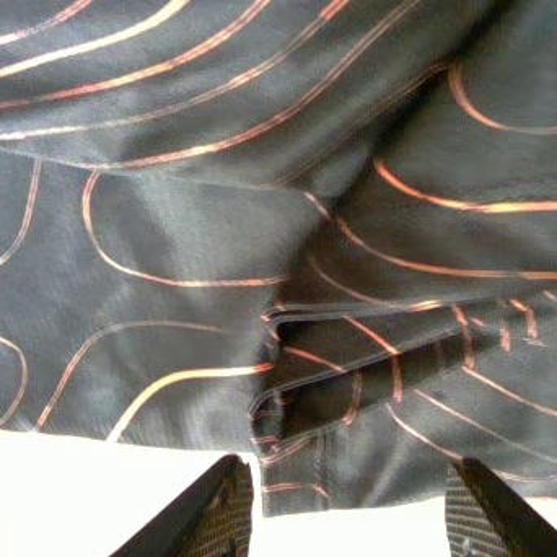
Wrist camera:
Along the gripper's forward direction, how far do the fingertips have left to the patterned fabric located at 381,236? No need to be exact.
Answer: 4 cm
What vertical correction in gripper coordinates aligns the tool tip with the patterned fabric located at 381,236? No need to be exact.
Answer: up: 3 cm
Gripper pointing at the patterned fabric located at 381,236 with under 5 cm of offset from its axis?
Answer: yes
